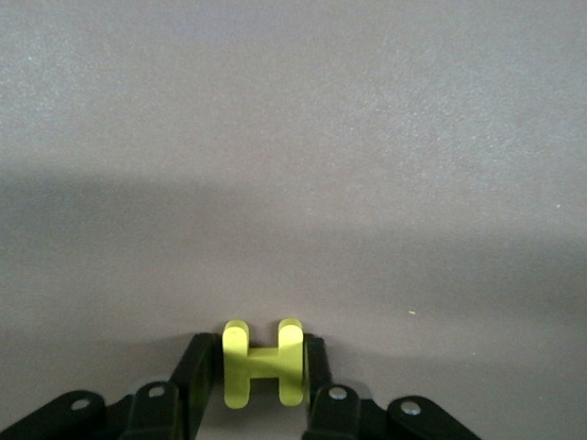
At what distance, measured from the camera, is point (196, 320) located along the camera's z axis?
15.3 cm

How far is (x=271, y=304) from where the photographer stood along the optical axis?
15.5 cm

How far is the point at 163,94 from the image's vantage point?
0.465 feet

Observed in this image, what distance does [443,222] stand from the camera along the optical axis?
157 millimetres

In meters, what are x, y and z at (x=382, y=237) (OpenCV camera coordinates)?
(0.033, 0.007, 0.155)

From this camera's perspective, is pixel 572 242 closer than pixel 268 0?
No

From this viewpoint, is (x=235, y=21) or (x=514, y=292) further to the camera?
(x=514, y=292)

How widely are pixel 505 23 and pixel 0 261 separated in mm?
201

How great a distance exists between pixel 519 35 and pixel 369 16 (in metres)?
0.056

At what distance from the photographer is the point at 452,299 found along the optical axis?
16.1cm

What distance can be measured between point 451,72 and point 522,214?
0.060 meters

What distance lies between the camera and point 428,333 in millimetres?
162

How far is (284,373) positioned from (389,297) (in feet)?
0.160

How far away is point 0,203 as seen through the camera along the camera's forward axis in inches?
5.56

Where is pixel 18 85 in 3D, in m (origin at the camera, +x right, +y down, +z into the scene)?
(-0.094, -0.046, 0.137)

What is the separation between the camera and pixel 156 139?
0.471 ft

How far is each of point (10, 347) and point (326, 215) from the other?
126 millimetres

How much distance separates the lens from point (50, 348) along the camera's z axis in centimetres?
14.9

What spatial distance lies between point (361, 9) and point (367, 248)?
8.6 centimetres

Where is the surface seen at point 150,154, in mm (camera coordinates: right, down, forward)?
(-50, -23, 144)
